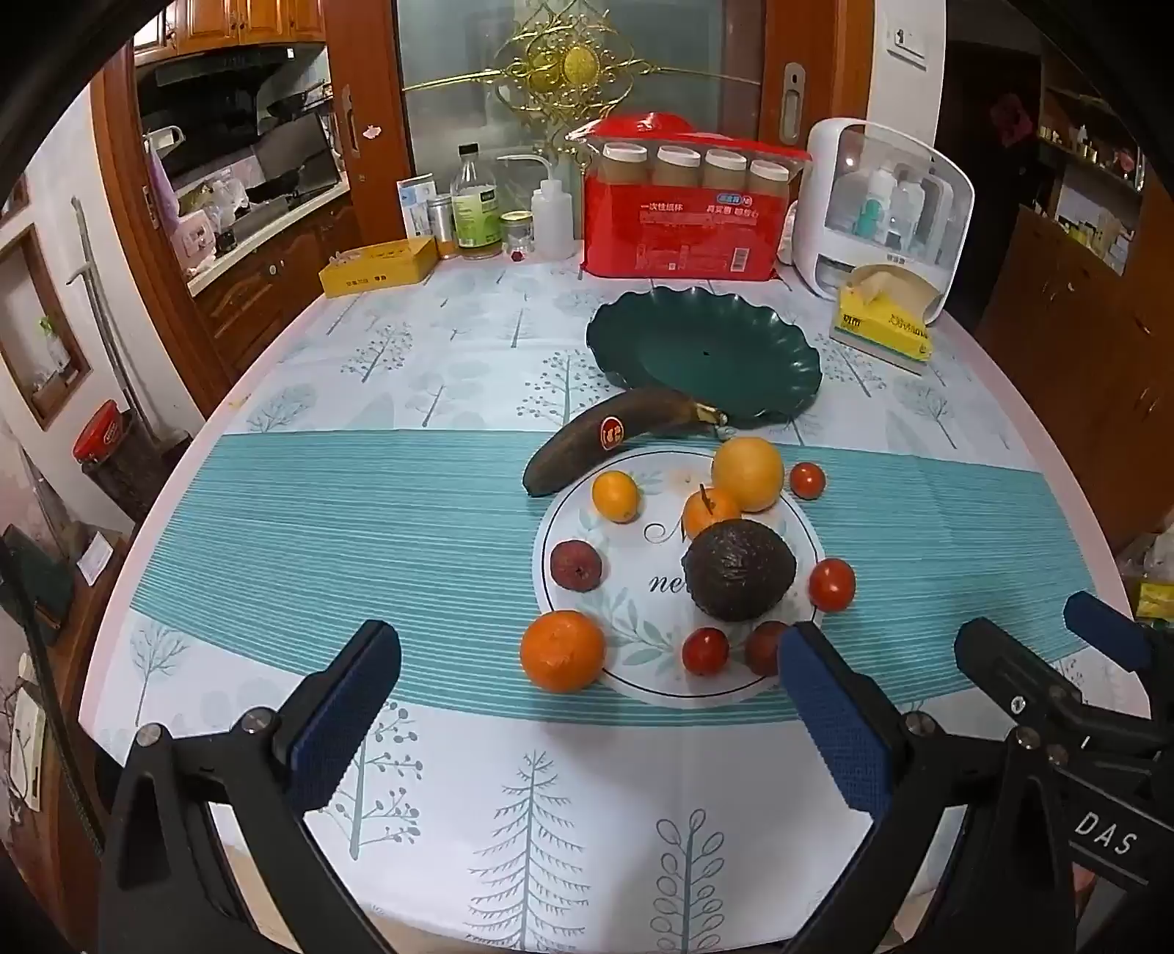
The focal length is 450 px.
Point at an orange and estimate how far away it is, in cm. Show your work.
Position in the image: (564, 647)
Edges: (519, 651), (604, 651)
Apparent size = 604 − 519 = 85 px
Real size ≈ 4.5 cm
Depth = focal length × real size / apparent size = 450 × 4.5 / 85 = 23.8 cm
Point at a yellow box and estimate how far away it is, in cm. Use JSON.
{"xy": [393, 263], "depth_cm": 57.1}
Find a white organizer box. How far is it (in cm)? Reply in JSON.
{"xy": [841, 249], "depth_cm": 48.1}
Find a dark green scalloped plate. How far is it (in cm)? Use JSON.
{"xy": [723, 349], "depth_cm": 44.3}
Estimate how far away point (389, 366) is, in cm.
44.9
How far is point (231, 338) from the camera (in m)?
1.05
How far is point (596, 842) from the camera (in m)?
0.18
